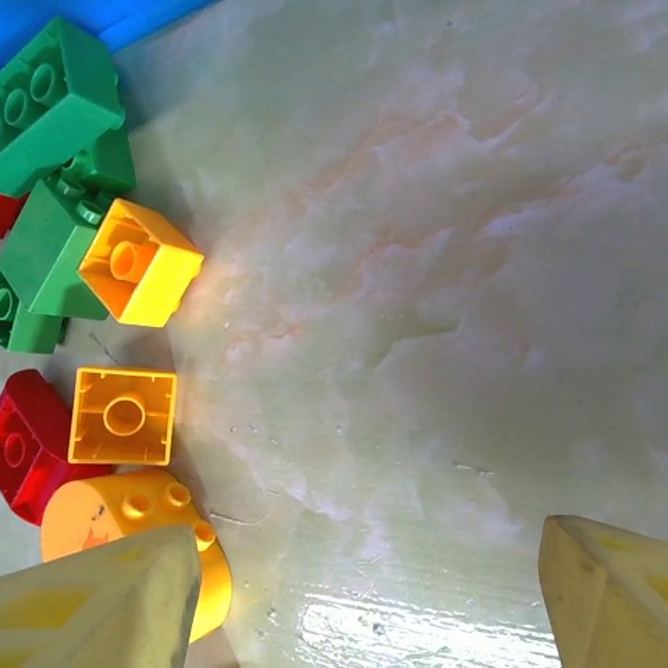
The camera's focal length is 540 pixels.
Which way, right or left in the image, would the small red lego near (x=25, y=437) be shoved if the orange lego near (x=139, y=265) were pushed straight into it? left
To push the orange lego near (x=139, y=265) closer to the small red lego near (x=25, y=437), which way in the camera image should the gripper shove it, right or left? left
